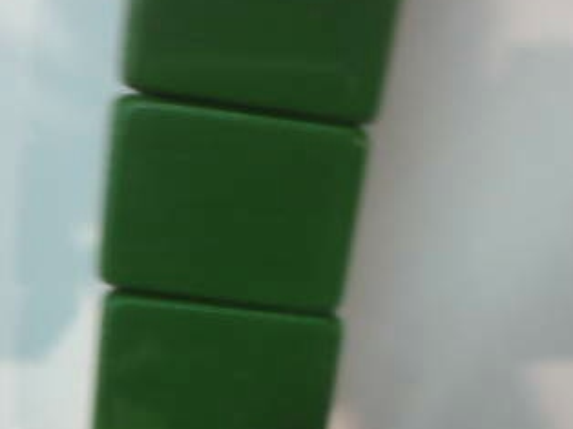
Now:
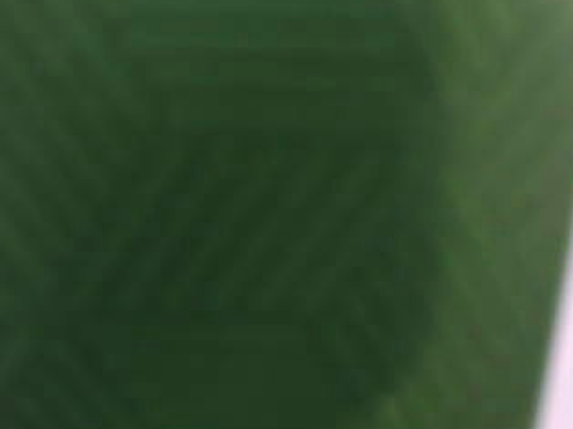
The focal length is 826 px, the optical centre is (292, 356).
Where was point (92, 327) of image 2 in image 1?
[231, 211]
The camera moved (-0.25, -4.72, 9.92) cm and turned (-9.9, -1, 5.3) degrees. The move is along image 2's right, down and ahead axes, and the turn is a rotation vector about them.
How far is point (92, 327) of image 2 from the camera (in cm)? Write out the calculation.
Match in image 1: (231, 211)
Lens distortion: small
With the camera's turn undone = (231, 211) rotated by (9.9, 1, -5.3) degrees = (222, 64)
Disparity in y = 64 - 327 = -263 px
Pixels from centre = 64 - 356 = -292 px
Depth = (focal length · move down - pixels from centre · move ahead) / disparity = (826 · (-4.72) - (-292) · 9.92) / (-263) = (-3898.72 - (-2896.64)) / (-263) = -1002.08 / (-263) = 3.8 cm
